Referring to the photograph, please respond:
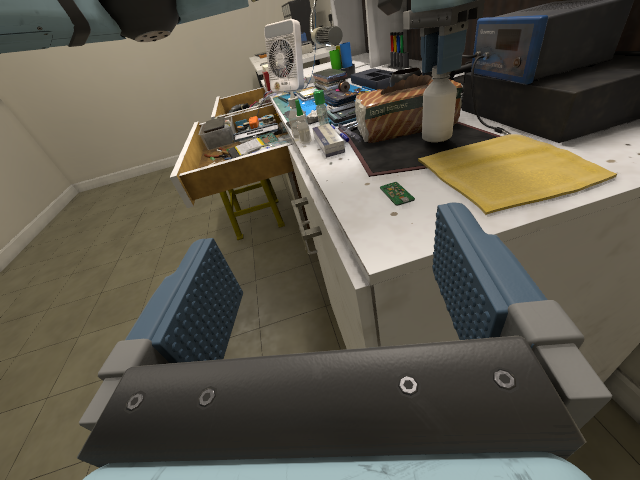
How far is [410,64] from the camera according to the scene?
1161 mm

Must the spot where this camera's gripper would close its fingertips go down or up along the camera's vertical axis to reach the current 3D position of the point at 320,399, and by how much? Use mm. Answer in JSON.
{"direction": "down", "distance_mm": 26}

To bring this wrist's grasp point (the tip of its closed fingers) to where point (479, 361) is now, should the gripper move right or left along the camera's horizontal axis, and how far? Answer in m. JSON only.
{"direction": "right", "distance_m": 0.029}

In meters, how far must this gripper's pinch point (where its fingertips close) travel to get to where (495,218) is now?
0.306

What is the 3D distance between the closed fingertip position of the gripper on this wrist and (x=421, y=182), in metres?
0.365

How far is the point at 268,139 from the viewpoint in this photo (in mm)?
932

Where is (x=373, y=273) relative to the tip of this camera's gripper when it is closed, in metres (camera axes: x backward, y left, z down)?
(-0.187, -0.057, 0.031)

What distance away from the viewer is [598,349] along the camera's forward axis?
0.638m

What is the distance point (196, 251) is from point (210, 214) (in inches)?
84.46

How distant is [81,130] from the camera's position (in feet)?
9.142

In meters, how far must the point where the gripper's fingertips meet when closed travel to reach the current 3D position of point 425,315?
0.312

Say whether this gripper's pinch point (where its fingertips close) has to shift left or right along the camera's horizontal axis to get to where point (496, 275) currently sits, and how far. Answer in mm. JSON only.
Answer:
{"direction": "right", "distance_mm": 46}

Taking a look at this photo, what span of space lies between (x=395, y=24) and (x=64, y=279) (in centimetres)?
235.1

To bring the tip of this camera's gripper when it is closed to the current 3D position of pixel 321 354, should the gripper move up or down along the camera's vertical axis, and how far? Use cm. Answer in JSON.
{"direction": "down", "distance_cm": 2.0}

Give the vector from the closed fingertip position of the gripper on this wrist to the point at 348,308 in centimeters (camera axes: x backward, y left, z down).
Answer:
(-36.4, -4.6, 11.3)

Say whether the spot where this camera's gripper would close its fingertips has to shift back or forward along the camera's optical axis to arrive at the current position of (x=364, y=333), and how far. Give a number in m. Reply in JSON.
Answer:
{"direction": "forward", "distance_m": 0.259}

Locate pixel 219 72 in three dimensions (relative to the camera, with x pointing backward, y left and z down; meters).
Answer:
(-2.783, 0.982, -1.637)

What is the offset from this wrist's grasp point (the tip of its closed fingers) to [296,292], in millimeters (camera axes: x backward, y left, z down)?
(-1215, 114, 242)

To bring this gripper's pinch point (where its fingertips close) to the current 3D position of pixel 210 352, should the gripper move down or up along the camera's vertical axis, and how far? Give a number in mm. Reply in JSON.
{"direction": "down", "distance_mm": 38}

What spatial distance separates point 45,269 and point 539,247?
2.708 m
